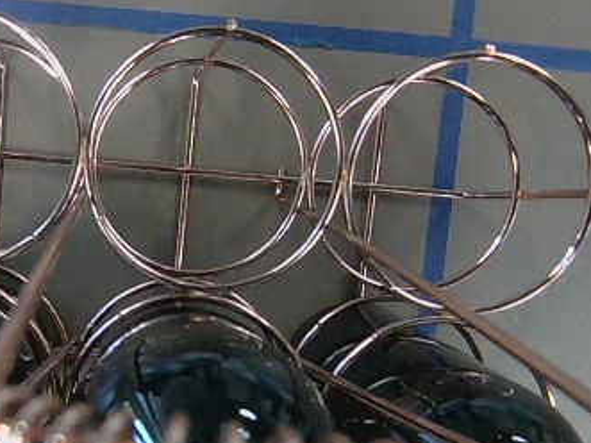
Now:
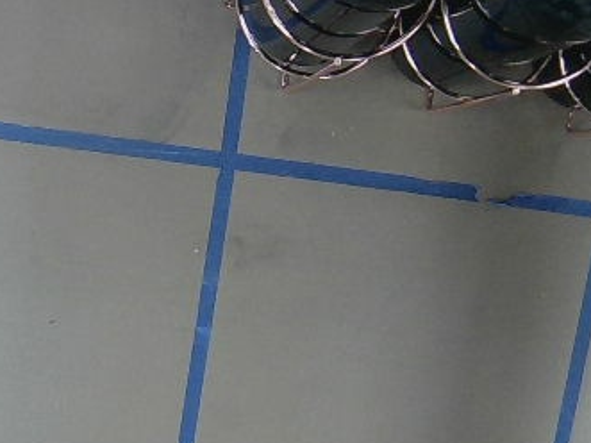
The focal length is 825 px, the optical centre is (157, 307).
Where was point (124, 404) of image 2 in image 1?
out of view
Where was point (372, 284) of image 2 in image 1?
out of view
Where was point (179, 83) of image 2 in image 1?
out of view
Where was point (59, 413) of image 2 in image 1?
out of view
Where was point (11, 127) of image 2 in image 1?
out of view
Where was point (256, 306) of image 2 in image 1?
out of view
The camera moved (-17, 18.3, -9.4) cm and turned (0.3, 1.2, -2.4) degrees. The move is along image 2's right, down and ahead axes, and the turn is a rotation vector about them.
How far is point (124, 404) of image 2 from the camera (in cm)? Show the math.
In image 1: out of view, so can't triangulate
Depth ≈ 51.1 cm
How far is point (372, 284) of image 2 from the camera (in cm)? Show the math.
In image 1: out of view, so can't triangulate
Depth ≈ 50.7 cm
